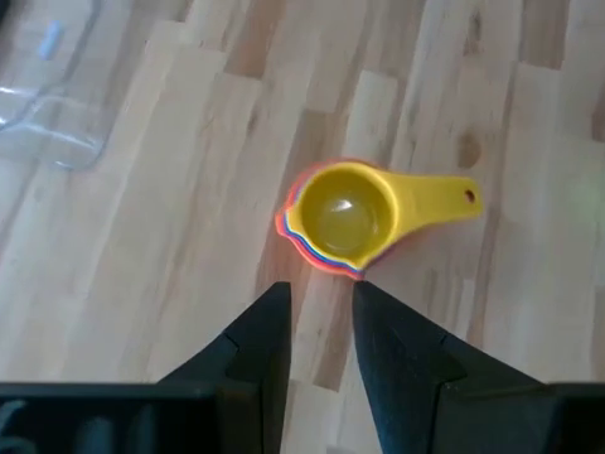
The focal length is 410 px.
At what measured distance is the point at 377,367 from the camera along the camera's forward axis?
0.286 feet

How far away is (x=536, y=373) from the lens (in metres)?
0.320

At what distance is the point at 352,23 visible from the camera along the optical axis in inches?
15.57

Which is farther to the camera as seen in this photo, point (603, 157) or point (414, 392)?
point (603, 157)

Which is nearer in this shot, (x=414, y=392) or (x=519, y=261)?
(x=414, y=392)

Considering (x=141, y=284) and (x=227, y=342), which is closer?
(x=227, y=342)

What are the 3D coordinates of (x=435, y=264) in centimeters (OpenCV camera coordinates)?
(10.9, 3.1, 34.0)

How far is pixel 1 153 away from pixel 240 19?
10.18 inches

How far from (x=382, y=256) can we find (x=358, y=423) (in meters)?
0.133

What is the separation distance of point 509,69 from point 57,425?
1.435ft

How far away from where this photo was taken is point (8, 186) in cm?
36.1

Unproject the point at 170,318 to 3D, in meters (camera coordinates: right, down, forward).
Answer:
(-0.109, 0.075, 0.333)

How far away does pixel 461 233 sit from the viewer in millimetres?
346

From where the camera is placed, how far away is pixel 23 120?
1.232 ft

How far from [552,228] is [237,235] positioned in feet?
0.868

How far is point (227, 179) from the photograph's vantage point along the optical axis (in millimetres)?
360

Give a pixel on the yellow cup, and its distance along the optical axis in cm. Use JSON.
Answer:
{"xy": [343, 216], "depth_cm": 31.1}

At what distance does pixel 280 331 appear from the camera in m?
0.077
